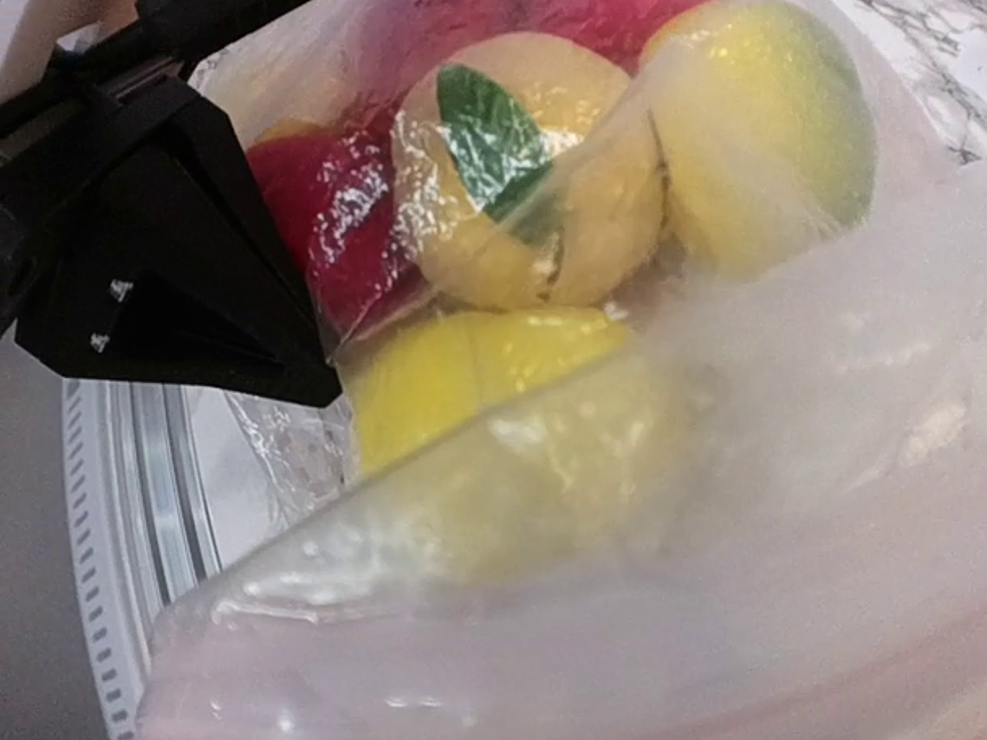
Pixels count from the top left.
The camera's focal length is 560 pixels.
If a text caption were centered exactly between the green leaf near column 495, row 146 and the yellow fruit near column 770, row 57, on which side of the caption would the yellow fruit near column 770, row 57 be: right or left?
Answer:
right
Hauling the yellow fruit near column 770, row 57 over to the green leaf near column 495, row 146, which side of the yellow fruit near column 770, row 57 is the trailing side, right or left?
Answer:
right
